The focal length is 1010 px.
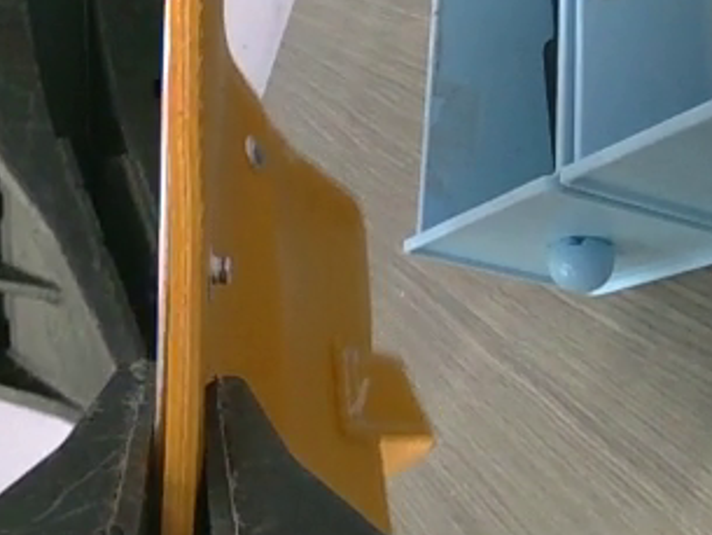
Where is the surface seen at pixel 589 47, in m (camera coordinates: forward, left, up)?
(0.287, -0.062, 0.060)

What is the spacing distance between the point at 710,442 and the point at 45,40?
0.725 ft

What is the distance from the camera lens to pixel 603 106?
284 mm

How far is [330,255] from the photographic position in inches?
6.89

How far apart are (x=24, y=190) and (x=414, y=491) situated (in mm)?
287

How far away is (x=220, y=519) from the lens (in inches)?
3.47

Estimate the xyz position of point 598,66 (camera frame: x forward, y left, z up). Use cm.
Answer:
(28.7, -6.4, 5.5)

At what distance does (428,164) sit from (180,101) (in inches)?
9.21

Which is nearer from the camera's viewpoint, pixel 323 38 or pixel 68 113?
pixel 68 113

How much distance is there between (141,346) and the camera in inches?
6.90

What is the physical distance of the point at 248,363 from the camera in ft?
0.477

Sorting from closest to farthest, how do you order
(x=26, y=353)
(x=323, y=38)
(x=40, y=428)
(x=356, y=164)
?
(x=26, y=353) < (x=356, y=164) < (x=323, y=38) < (x=40, y=428)

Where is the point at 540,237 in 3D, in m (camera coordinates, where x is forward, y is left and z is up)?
(0.313, -0.053, 0.009)

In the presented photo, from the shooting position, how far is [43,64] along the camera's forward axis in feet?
0.709

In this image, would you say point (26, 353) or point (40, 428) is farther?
point (40, 428)

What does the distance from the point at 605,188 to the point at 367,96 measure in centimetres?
29.9

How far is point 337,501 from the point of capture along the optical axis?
9.3cm

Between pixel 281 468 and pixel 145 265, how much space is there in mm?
101

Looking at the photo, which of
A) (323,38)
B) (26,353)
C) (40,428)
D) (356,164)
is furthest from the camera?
(40,428)

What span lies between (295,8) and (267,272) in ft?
1.834

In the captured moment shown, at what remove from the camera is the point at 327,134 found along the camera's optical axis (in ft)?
1.944

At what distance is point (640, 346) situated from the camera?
34.6cm
